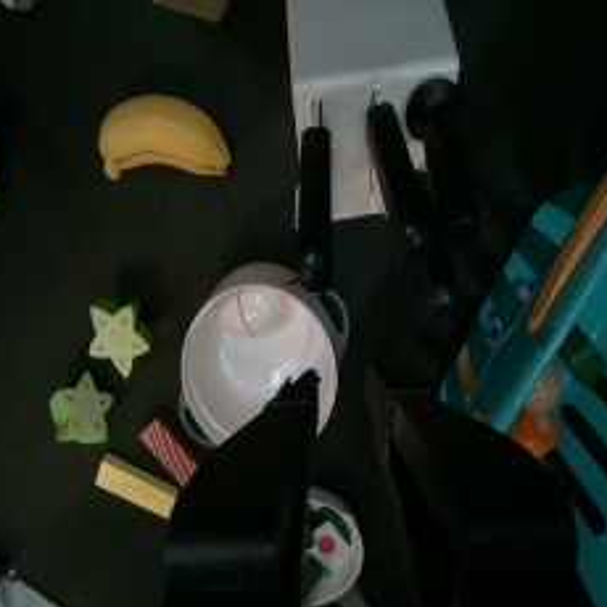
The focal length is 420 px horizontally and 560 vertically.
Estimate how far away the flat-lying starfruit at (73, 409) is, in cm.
34.8
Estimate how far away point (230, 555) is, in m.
0.070
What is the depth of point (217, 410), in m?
0.339
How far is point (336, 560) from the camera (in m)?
0.427
